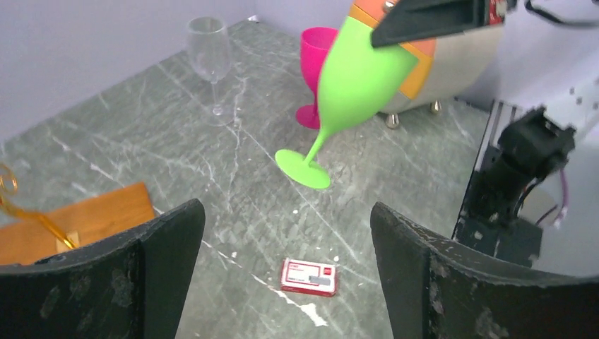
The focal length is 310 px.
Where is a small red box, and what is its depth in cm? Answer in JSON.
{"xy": [309, 278], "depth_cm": 39.0}
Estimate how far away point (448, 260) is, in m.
0.08
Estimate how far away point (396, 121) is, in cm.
61.5
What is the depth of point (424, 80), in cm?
49.9
